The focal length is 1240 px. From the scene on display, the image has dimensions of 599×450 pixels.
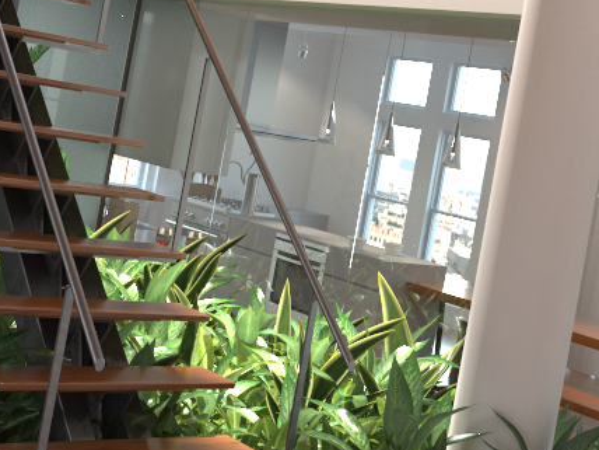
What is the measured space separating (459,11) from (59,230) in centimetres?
250

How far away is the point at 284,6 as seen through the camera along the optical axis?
6.43m

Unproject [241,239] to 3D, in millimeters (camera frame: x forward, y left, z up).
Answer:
(6247, 284, -66)

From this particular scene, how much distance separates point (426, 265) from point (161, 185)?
2.26 metres

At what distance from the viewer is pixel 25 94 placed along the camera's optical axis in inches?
180

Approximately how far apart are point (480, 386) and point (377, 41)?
95.8 inches

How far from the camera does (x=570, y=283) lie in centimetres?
377

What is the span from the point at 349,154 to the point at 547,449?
93.2 inches

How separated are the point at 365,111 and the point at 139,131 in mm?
2051

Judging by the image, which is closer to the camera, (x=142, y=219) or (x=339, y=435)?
(x=339, y=435)

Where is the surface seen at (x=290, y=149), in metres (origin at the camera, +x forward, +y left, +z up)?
(6.28, 0.04, 0.38)

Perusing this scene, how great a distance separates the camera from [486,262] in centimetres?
383

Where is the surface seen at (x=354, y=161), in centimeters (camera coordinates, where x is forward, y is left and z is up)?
(587, -26, 30)

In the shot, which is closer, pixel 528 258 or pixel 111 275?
pixel 528 258

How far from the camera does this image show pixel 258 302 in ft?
19.6

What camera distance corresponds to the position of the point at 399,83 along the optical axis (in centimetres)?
567

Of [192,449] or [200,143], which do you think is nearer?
[192,449]

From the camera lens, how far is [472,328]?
386cm

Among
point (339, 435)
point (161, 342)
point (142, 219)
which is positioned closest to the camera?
point (339, 435)

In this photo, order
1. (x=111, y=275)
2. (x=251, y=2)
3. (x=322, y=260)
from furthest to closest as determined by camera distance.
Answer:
(x=251, y=2)
(x=322, y=260)
(x=111, y=275)

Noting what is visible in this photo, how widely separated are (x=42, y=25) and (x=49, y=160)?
3.06m

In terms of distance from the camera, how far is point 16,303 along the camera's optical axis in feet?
12.4

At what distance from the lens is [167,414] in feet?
13.0
